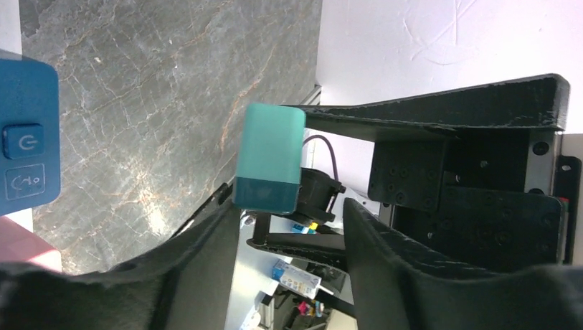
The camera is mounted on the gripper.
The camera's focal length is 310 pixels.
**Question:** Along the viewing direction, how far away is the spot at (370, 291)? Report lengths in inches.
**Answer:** Roughly 3.9 inches from the viewpoint.

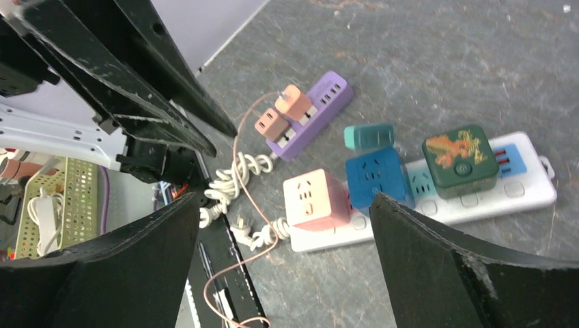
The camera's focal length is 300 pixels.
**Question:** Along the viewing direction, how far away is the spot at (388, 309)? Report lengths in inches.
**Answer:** Roughly 13.9 inches from the viewpoint.

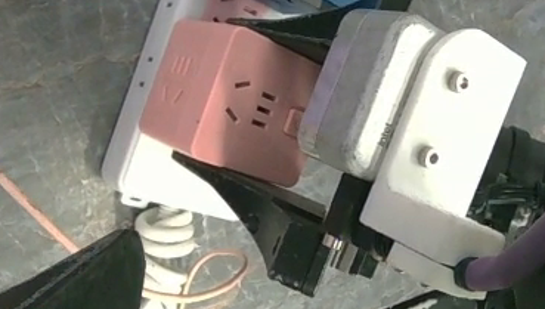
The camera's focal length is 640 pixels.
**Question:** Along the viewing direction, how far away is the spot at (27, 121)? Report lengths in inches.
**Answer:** Roughly 12.5 inches from the viewpoint.

